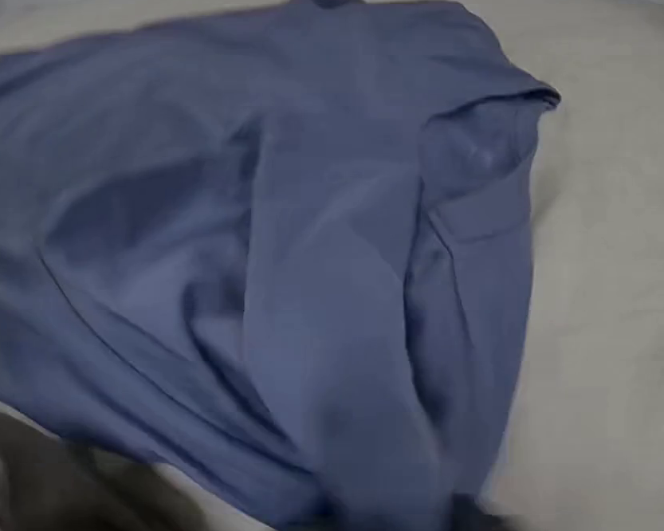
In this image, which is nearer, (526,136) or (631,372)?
(631,372)

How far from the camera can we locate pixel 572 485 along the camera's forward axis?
0.12 meters

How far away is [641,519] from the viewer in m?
0.11

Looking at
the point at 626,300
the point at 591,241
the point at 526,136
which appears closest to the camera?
the point at 626,300

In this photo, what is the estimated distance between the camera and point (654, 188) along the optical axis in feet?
0.70

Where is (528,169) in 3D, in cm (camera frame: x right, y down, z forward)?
(10.1, -5.2, 21.9)

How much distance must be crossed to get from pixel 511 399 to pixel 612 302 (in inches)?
2.58

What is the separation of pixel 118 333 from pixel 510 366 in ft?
0.48

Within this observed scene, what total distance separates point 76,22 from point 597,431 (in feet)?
2.94

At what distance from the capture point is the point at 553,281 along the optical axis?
17.4 cm

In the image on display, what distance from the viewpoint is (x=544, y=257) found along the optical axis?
0.18 m

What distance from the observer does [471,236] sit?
180 millimetres

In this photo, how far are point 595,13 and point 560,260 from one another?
584mm

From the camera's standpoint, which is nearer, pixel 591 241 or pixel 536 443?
pixel 536 443

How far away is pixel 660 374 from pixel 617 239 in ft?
0.24

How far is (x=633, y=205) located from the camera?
0.20 m

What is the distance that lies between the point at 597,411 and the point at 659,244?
104 mm

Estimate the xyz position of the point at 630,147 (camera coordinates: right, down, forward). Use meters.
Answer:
(0.190, -0.082, 0.245)

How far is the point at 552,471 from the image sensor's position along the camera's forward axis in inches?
4.99

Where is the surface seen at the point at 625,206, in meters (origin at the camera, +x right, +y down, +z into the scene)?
(0.153, -0.035, 0.204)

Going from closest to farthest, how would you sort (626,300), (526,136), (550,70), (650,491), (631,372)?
1. (650,491)
2. (631,372)
3. (626,300)
4. (526,136)
5. (550,70)

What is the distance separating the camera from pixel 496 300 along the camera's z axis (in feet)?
0.53

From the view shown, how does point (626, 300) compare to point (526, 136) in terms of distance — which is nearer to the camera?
point (626, 300)
